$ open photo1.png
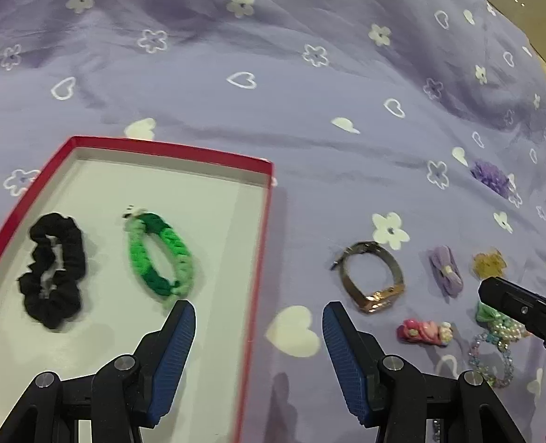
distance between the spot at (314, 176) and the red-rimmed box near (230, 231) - 10.8 cm
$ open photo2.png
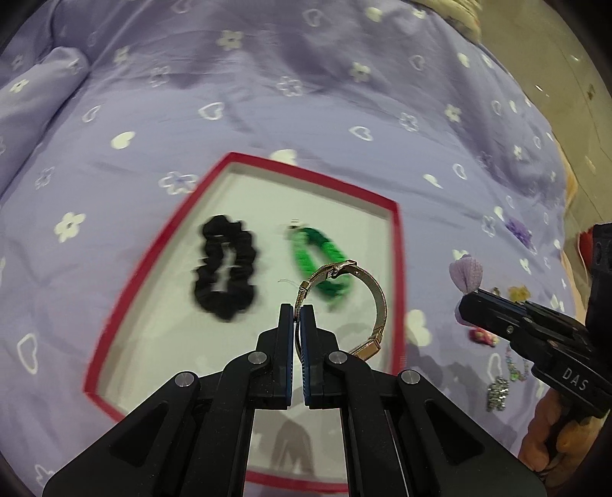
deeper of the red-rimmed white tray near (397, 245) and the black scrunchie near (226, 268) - The red-rimmed white tray
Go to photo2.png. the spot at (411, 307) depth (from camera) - 21.0 cm
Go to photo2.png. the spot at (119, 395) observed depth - 11.4 cm
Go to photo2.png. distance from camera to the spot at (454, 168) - 38.8 cm
